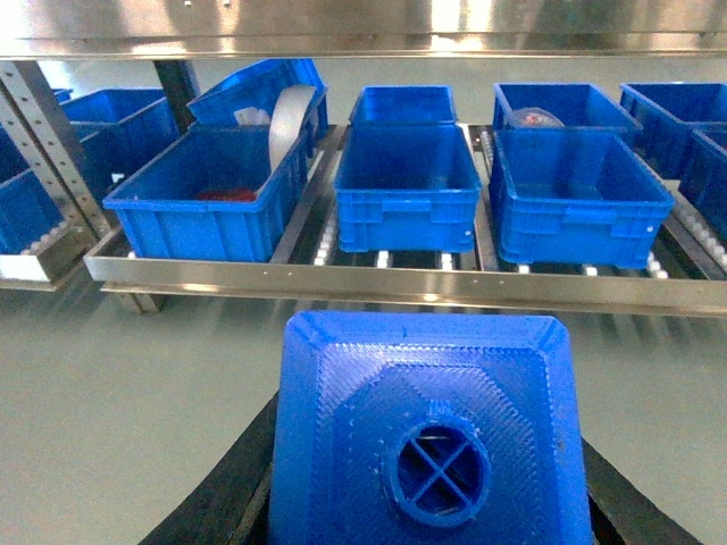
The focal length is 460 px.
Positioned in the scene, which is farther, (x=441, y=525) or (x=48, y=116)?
(x=48, y=116)

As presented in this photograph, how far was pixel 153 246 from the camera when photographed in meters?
1.04

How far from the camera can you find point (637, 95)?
1.50m

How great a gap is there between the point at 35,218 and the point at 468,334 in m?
1.41

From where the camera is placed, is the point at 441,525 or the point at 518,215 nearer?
the point at 441,525

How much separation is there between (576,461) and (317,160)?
1.57 meters

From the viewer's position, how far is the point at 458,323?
7.0 cm

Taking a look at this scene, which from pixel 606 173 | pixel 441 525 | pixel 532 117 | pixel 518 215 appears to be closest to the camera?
pixel 441 525

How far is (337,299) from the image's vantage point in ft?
3.49

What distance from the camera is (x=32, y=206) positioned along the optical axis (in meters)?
1.15

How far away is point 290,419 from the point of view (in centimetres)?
6.8

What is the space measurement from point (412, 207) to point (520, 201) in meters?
0.22

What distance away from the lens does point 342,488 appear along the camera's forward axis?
0.208 feet

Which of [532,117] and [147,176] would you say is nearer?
[147,176]

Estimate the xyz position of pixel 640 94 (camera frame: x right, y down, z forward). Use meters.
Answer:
(0.874, -0.616, 1.488)

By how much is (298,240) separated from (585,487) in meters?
1.08

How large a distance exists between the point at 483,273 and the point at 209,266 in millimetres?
609

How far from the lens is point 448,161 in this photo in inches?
53.70

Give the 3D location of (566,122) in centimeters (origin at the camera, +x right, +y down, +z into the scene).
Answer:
(71.2, -59.3, 167.7)

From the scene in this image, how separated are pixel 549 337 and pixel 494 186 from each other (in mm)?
1209

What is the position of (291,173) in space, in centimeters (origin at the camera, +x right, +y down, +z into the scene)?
(-21.2, -28.8, 119.8)

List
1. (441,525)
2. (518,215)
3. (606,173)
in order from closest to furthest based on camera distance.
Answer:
(441,525) < (518,215) < (606,173)

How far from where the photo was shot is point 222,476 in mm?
68
